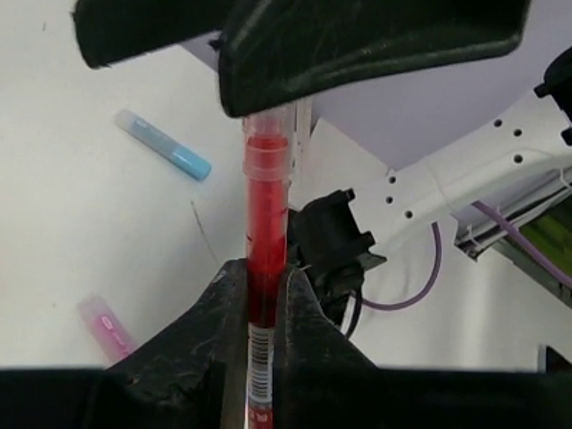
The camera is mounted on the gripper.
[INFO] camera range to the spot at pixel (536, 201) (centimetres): 76.8
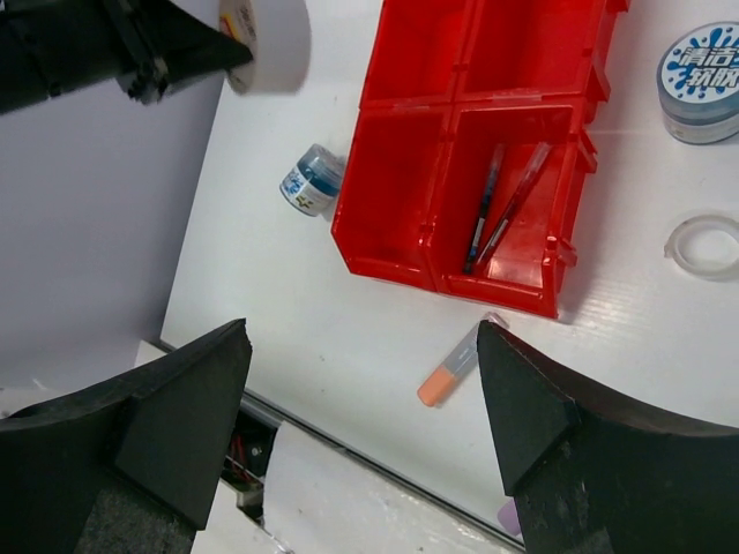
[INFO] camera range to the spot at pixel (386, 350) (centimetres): 52.4
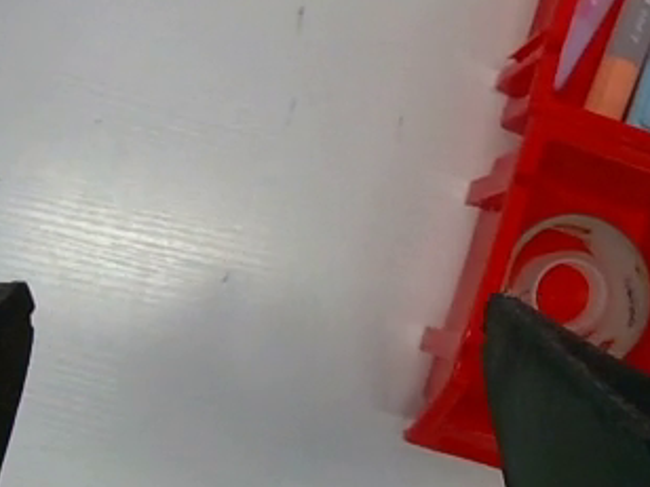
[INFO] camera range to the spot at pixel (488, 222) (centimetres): 45.0
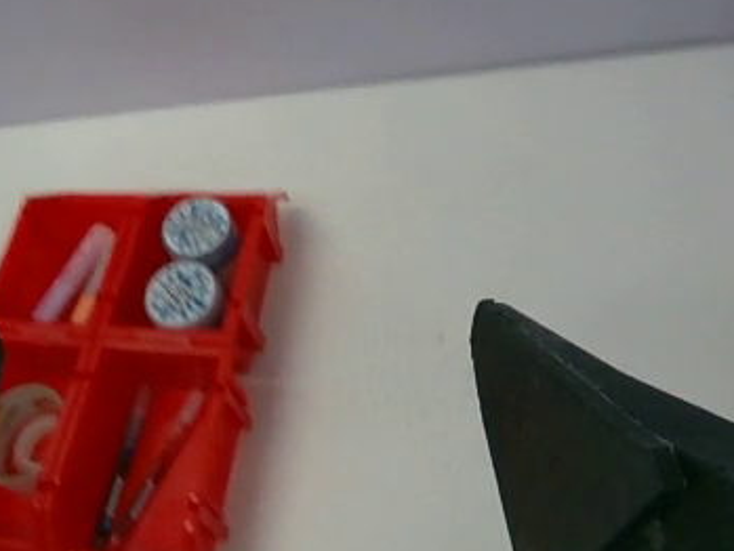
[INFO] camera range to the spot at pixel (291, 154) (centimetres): 81.8
